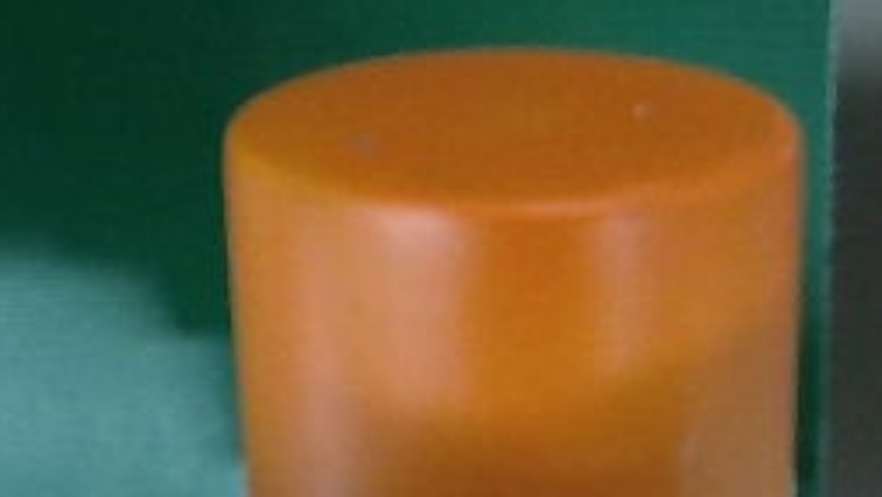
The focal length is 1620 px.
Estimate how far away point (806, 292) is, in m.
0.188
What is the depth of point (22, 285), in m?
0.202
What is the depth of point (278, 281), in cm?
12.5
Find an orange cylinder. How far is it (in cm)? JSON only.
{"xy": [516, 260], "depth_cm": 11.5}
